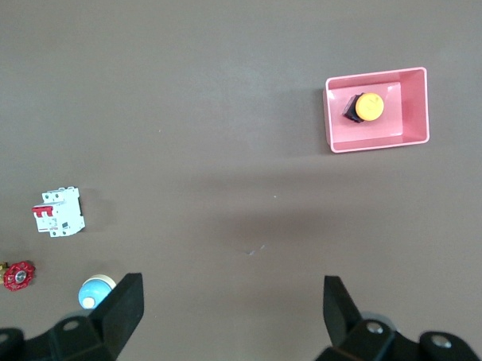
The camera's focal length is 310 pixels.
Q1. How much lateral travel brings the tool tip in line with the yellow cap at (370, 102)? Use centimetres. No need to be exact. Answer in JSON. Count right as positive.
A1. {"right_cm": 18}

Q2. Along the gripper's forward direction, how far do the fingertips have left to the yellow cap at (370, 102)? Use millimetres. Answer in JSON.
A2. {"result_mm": 288}

